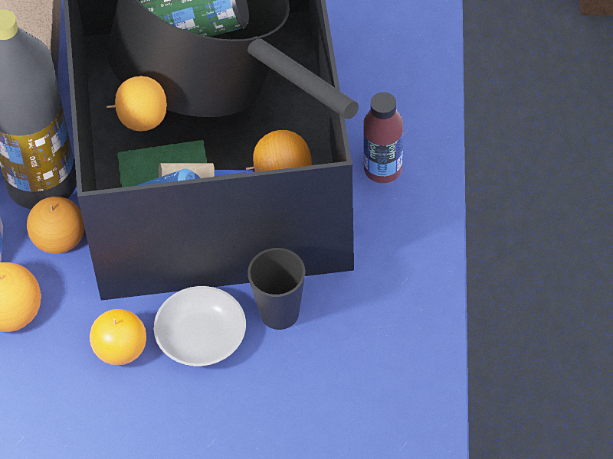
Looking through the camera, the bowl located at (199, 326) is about 2.3 metres away.
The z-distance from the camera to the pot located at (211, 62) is 2.3 metres.
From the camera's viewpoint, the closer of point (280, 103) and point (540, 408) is point (280, 103).
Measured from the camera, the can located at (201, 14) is 2.4 metres away.
